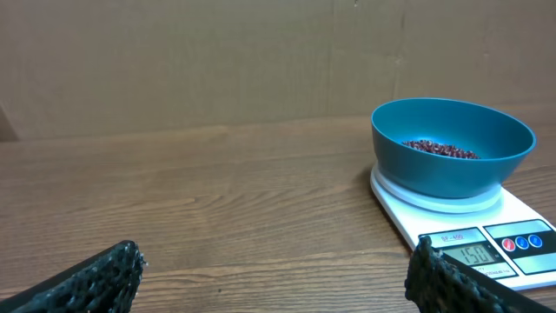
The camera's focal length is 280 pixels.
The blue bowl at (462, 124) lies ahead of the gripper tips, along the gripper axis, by 0.29 m.
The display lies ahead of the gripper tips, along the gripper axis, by 0.13 m.
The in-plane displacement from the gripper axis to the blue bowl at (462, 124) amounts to 0.25 m right and 0.06 m down.
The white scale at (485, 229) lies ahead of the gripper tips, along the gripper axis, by 0.16 m.
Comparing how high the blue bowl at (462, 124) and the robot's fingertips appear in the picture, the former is higher.
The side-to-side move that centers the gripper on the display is 0.19 m right.
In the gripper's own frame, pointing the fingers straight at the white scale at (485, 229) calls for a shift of 0.22 m right and 0.12 m down.
